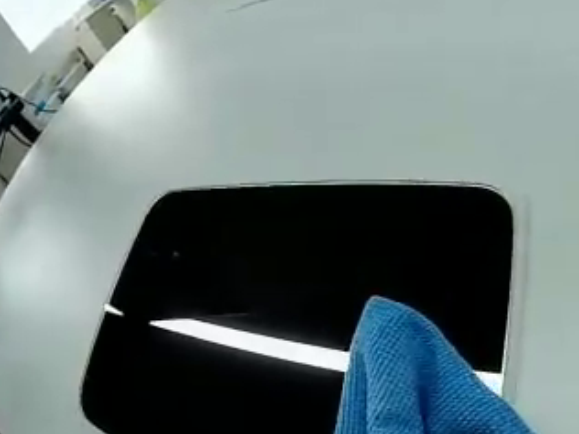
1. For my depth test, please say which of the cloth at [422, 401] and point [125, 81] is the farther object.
Point [125, 81], it's more distant.
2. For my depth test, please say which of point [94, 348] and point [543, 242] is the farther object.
Point [94, 348], it's more distant.
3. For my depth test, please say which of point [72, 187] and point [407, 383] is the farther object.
Point [72, 187], it's more distant.
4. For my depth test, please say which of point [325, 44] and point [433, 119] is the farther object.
Point [325, 44], it's more distant.
